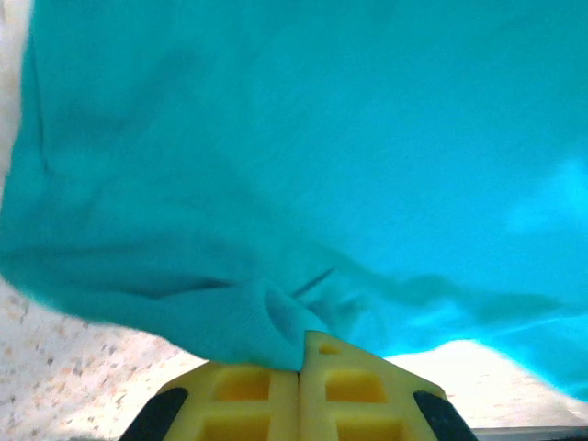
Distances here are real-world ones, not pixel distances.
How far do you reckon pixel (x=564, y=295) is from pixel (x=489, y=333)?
2.6 inches
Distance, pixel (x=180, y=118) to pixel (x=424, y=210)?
4.5 inches
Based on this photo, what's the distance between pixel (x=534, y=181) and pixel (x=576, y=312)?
4.7 inches
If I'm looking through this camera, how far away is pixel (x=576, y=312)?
9.4 inches
